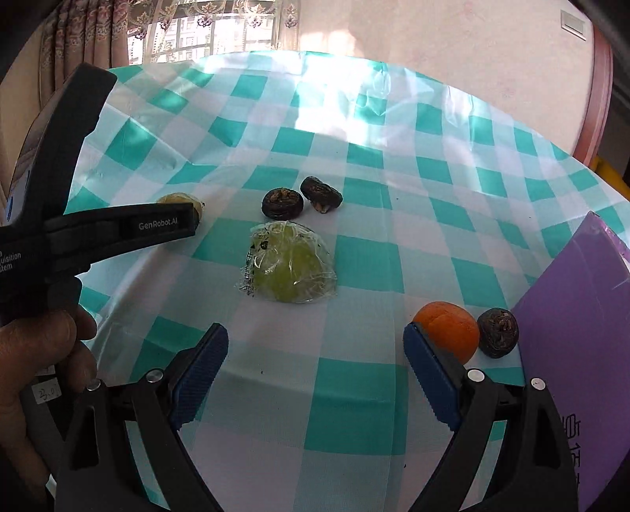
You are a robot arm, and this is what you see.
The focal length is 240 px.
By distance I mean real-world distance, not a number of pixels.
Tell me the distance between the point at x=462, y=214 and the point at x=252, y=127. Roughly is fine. Looks like 34cm.
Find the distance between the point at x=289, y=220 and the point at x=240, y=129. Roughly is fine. Looks like 23cm.
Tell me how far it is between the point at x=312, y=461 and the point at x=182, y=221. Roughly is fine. Around 14cm.
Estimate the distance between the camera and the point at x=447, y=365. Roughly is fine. Looks like 7cm.
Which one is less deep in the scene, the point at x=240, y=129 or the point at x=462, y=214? The point at x=462, y=214 is in front.
